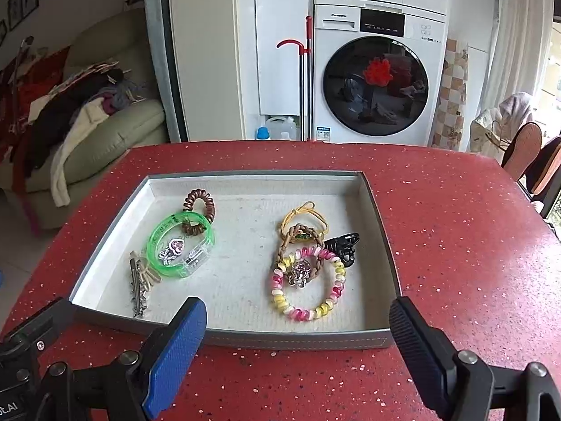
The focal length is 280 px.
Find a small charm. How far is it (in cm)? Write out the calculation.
Position in the image: (300, 273)
Endpoints: (290, 285), (309, 262)
Size in pixels = √((309 − 290)² + (285 − 262)²) = 30 px
True size ≈ 2.7 cm
Distance = focal length × true size ÷ size in pixels = 280 × 2.7 ÷ 30 = 25.2 cm
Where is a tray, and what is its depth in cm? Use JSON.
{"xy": [253, 202], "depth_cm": 33.8}
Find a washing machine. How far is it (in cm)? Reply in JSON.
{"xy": [377, 62], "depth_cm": 102.3}
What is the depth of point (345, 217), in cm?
31.7
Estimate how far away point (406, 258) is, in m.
0.273
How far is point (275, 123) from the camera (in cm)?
133.0
